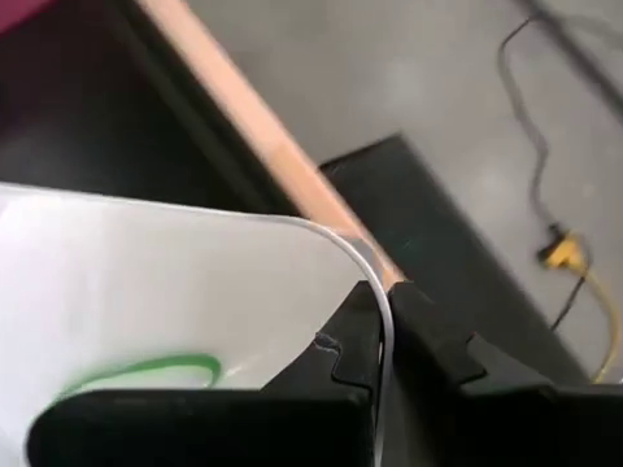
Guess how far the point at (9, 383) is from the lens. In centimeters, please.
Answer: 20.6cm
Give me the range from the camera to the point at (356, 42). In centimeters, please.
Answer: 121.7cm
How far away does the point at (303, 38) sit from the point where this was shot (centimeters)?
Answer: 121.2cm
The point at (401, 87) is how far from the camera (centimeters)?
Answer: 118.9cm
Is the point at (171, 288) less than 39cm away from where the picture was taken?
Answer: Yes
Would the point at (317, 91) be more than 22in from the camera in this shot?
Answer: Yes
